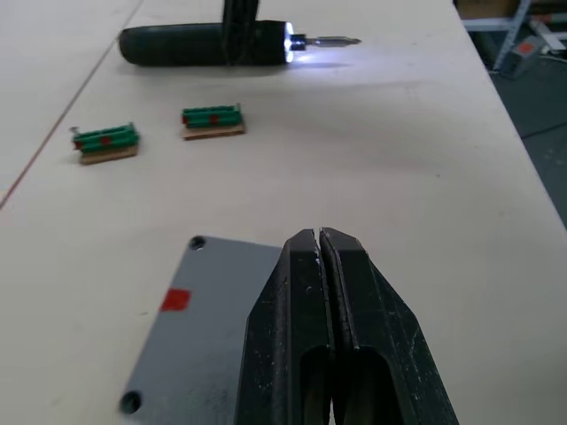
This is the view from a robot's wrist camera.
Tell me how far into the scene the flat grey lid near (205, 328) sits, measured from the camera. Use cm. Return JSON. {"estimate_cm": 13.4}
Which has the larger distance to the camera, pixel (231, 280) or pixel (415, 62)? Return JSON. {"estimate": "pixel (415, 62)"}
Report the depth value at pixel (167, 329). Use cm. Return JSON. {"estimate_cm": 13.4}
